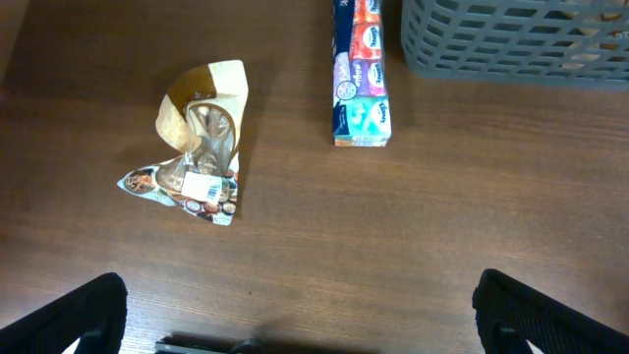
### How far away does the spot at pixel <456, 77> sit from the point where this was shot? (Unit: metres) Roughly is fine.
around 0.44m

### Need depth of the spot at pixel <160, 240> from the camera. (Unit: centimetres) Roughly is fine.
around 44cm

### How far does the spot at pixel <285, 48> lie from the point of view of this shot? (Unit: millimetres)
around 494mm

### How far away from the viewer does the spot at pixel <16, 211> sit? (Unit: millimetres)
around 461mm

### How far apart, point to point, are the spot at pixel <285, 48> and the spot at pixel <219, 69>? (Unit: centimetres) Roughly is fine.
around 12cm

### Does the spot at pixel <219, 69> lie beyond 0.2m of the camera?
yes

